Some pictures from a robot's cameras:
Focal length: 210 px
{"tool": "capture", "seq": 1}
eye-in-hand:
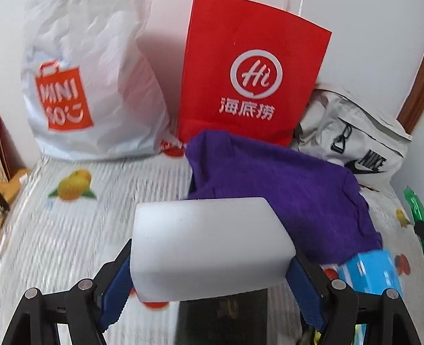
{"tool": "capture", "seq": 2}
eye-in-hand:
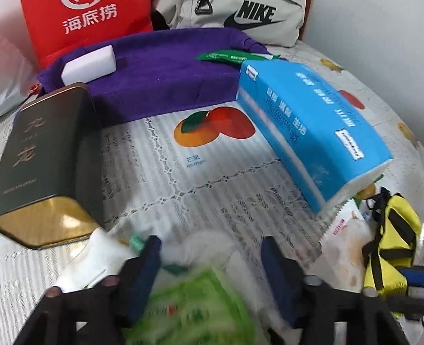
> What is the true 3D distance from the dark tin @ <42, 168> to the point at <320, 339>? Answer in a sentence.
Between the dark tin @ <42, 168> and the point at <320, 339>, the distance is 15.1 cm.
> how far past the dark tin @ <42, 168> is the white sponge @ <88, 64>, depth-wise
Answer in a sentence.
Measured from the camera, the white sponge @ <88, 64> sits behind the dark tin @ <42, 168> by 13.5 cm.
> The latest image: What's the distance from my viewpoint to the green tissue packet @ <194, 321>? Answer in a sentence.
The green tissue packet @ <194, 321> lies at roughly 10.1 cm from the camera.
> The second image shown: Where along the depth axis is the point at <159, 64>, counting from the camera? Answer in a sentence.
The point at <159, 64> lies at roughly 28.0 cm from the camera.
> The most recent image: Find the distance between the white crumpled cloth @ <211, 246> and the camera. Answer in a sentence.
In camera coordinates, the white crumpled cloth @ <211, 246> has a depth of 13.7 cm.
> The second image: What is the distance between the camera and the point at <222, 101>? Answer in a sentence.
In camera coordinates, the point at <222, 101> has a depth of 23.0 cm.
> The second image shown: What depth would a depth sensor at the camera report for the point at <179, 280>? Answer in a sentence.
In camera coordinates, the point at <179, 280> has a depth of 11.6 cm.
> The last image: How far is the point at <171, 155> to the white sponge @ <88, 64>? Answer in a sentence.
A straight line from the point at <171, 155> to the white sponge @ <88, 64> would be 20.0 cm long.
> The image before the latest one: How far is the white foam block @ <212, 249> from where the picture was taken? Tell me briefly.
The white foam block @ <212, 249> sits 8.8 cm from the camera.
